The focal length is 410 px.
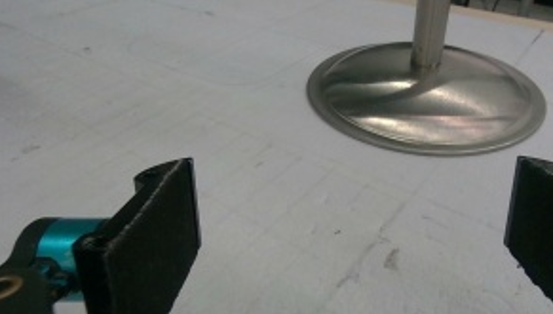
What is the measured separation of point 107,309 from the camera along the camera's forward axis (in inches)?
2.56

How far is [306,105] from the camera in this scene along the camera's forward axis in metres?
0.255

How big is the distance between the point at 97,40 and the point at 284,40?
16.2 cm

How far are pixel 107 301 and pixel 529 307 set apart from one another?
136 millimetres

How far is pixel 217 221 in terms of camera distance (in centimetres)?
18.0

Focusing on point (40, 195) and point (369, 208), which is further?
point (40, 195)

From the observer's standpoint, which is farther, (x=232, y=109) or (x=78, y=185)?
(x=232, y=109)

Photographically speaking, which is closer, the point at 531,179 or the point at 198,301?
the point at 531,179

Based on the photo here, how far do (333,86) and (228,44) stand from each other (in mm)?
122

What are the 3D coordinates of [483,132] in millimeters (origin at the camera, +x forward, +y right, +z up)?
(211, 110, 13)

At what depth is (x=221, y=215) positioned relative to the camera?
7.19 inches

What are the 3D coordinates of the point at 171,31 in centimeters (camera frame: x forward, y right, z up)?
(37.8, -9.2, 11.2)

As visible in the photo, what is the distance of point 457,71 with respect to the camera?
0.254m

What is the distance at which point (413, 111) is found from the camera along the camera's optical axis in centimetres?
22.9

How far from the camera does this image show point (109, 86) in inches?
11.60

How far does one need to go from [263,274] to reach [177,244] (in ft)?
0.247

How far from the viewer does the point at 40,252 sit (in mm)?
73

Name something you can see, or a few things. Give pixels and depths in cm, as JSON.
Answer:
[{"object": "steel stand", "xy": [424, 94], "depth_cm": 24.0}]
